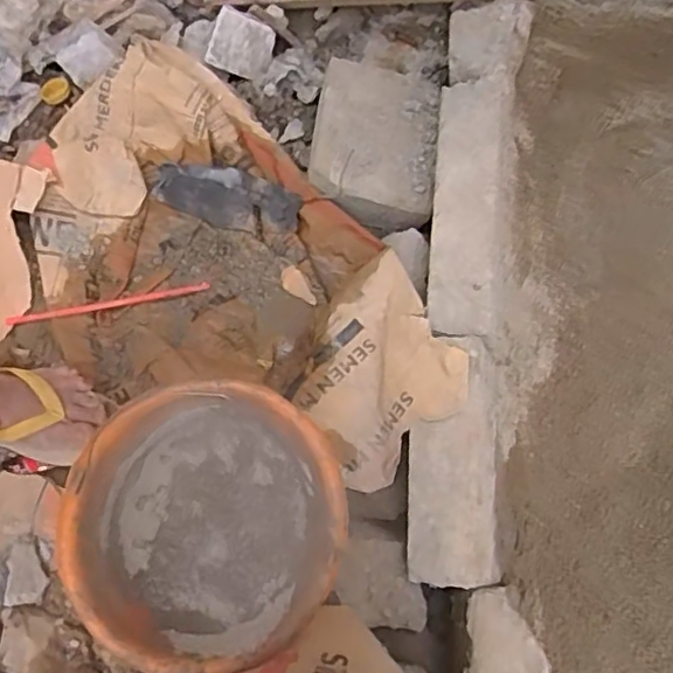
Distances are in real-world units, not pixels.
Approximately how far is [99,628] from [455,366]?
41.4cm

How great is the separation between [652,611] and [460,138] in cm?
61.9

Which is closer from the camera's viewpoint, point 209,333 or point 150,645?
point 150,645

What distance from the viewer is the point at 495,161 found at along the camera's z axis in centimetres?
83.1

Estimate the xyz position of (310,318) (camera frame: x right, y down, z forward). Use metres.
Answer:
(-0.034, -0.024, 0.870)

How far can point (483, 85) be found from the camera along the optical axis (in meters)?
0.872

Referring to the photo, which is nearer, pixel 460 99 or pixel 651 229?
pixel 460 99

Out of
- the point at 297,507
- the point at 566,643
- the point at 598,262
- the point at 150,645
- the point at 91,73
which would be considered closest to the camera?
the point at 150,645

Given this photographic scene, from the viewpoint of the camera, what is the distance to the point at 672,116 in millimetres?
1083

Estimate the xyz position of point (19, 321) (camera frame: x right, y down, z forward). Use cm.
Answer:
(-39.4, -1.8, 82.5)

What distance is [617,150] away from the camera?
1.082 meters

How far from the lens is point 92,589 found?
1.886 feet

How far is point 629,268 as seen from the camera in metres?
1.025

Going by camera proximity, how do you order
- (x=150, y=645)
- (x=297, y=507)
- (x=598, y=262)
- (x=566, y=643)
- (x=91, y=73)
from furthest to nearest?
(x=598, y=262) > (x=91, y=73) > (x=566, y=643) > (x=297, y=507) > (x=150, y=645)

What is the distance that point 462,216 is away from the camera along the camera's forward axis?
0.804m

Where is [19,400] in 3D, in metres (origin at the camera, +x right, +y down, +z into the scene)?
(-0.357, 0.072, 0.746)

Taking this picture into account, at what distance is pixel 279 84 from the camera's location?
98.6cm

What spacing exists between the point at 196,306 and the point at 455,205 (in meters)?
0.347

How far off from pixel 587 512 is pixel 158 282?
2.075 feet

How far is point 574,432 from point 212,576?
537 mm

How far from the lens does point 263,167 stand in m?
0.906

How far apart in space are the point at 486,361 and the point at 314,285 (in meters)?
0.253

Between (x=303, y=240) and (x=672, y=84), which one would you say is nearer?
(x=303, y=240)
